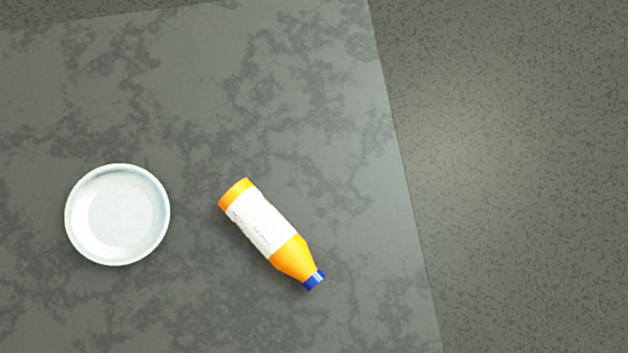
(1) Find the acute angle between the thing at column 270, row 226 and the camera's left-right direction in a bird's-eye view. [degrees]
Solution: 47
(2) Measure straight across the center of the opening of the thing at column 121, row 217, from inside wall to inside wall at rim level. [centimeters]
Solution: 12
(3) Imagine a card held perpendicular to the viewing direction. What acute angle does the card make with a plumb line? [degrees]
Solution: 77
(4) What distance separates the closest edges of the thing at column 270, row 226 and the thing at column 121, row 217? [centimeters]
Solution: 6
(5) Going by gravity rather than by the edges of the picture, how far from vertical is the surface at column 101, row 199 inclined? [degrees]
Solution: 90
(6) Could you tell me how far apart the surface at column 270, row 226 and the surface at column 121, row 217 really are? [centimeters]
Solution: 20
